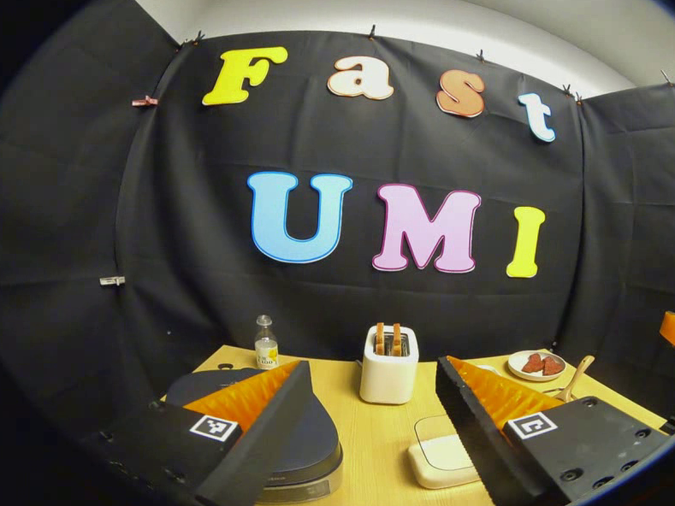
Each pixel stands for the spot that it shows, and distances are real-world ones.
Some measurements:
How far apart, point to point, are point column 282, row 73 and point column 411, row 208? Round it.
29 inches.
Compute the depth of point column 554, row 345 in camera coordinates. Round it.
31 inches.
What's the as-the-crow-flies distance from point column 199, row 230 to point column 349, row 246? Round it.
19 inches.
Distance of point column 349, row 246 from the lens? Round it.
32 inches.
